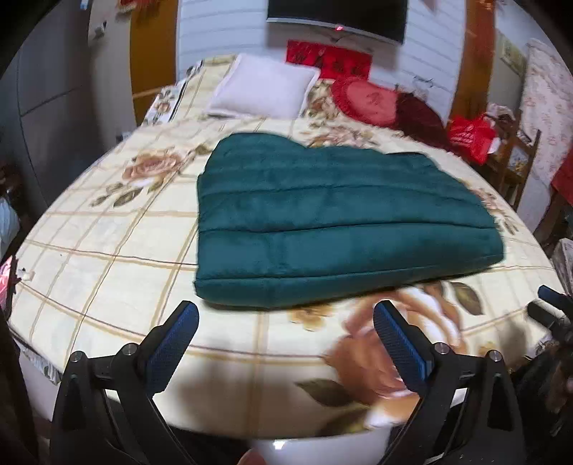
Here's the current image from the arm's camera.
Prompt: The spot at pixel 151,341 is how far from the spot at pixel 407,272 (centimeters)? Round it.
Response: 21 cm.

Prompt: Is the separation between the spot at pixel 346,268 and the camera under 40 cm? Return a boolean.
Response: True

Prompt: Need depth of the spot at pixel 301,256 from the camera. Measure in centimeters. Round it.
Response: 17 cm.

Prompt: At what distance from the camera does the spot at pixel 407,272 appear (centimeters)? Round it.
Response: 19 cm.

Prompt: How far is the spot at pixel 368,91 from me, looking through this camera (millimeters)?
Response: 931 mm.

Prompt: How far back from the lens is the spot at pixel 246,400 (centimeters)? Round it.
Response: 14 cm.

